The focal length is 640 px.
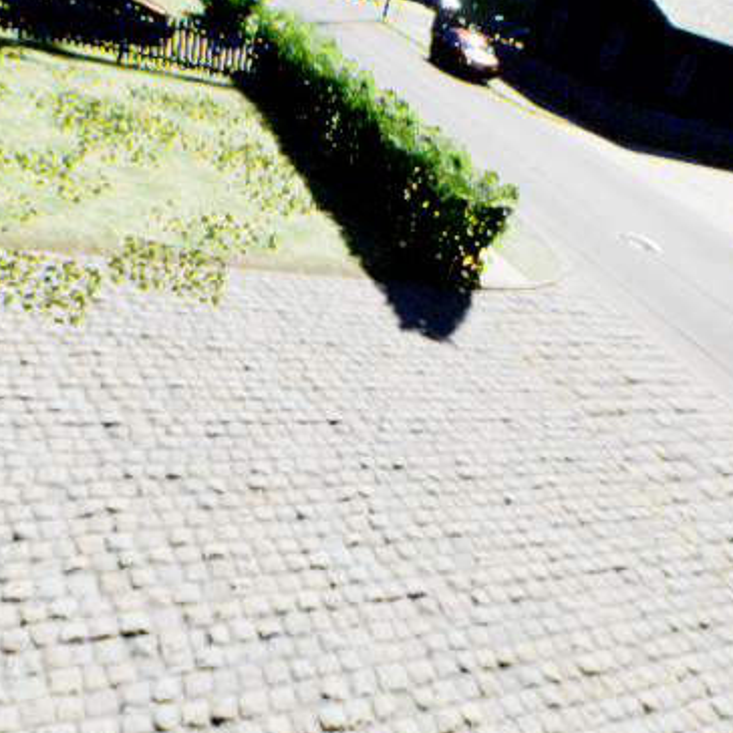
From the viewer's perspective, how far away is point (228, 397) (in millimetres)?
7460

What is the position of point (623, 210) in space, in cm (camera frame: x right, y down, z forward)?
(761, -451, 2025)

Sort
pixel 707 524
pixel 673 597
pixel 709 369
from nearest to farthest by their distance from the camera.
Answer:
pixel 673 597 → pixel 707 524 → pixel 709 369

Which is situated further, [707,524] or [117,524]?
[707,524]

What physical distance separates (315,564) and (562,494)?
3.43m

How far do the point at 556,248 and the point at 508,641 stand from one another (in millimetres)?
11465

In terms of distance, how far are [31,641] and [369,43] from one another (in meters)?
35.7

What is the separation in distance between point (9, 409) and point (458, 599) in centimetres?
480

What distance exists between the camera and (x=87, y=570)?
5.03 metres

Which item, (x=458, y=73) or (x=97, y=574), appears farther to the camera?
(x=458, y=73)

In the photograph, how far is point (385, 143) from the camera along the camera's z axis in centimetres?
1309

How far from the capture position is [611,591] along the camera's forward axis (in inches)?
257

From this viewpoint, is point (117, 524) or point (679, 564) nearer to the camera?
point (117, 524)

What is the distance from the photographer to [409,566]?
604cm

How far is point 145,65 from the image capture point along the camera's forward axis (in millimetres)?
18899

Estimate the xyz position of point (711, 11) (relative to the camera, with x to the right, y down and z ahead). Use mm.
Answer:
(16532, -16810, 33997)

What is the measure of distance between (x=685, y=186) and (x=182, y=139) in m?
20.0

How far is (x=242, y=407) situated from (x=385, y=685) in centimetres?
359

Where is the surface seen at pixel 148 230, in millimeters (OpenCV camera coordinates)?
(-3514, -2112, 10496)

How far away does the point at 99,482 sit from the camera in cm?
585

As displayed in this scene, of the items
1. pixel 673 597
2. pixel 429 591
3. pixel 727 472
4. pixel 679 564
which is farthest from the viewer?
pixel 727 472

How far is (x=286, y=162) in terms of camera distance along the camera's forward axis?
50.4 feet

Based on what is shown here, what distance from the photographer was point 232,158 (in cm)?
1454
